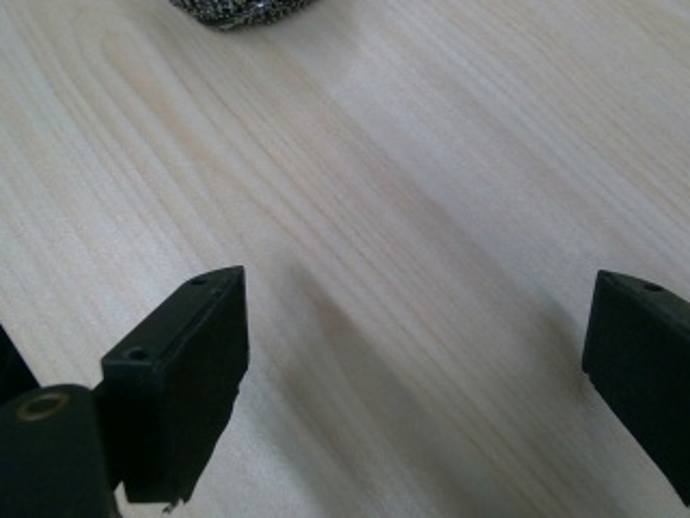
From where the camera stands, is the surface at [613, 251] or the surface at [309, 91] closer? Reply in plain English.
Answer:
Measured from the camera, the closer of the surface at [613, 251] and the surface at [309, 91] is the surface at [613, 251].
Estimate the distance between the camera and the surface at [218, 57]. Reply in plain English.
Answer:
In this image, the depth of the surface at [218, 57] is roughly 13.9 centimetres.
please estimate depth for the surface at [26, 320]
Reply in plain English.
Answer:
The picture puts the surface at [26, 320] at a depth of 13.1 centimetres.
How much distance separates the camera from the surface at [509, 242]? Reply in plain English.
Answer:
The picture puts the surface at [509, 242] at a depth of 11.5 centimetres.
Check whether the distance from the camera to the surface at [89, 96] is below 5.9 centimetres. Write 1 for yes and 0 for no.
Answer:
0
